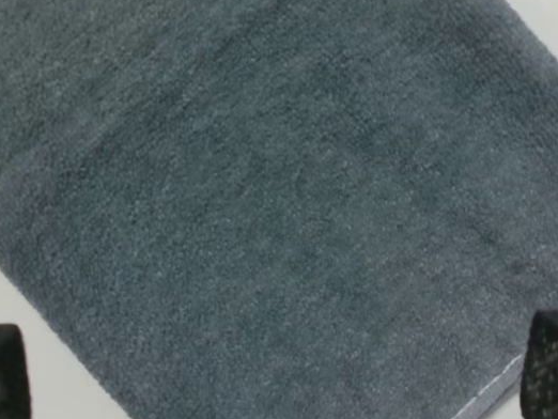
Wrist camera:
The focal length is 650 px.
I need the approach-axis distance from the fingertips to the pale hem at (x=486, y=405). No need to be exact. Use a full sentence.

For the fingertips to be even with the pale hem at (x=486, y=405), the arm must advance 6 cm.

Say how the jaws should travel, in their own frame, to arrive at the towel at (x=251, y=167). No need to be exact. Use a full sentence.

From the current fingertip position, the towel at (x=251, y=167) is reached by moving 0 cm left, 1 cm up and 9 cm forward.

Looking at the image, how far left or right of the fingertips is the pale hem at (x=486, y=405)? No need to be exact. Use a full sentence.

Seen from the wrist camera, the pale hem at (x=486, y=405) is offset from the fingertips by 7 cm right.

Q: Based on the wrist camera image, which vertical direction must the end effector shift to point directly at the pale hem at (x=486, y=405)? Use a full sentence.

Aiming the end effector at the pale hem at (x=486, y=405) requires, in the camera image, a move down.

